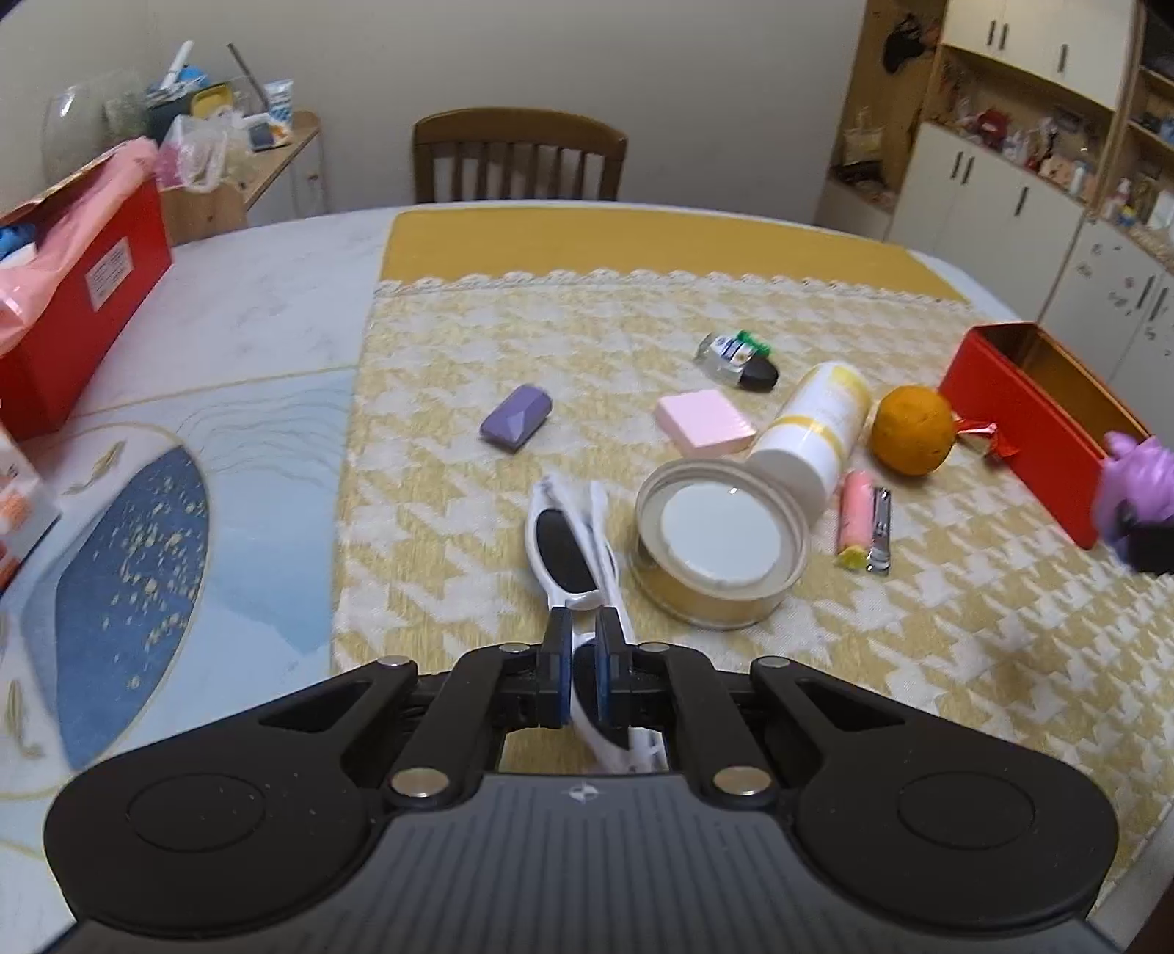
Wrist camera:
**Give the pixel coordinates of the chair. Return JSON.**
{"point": [518, 153]}

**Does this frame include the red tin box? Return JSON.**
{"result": true}

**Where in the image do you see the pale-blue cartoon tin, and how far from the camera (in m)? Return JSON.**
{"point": null, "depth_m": null}

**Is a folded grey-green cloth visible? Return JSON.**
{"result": false}

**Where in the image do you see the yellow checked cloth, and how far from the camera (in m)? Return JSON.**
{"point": [513, 353], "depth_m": 0.33}

